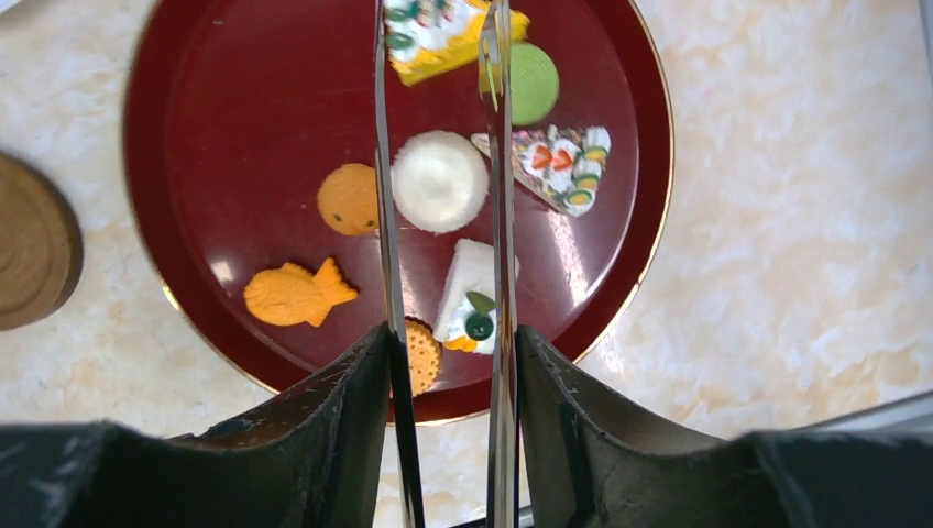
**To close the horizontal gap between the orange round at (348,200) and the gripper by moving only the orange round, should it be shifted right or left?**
right

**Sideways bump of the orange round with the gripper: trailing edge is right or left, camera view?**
right

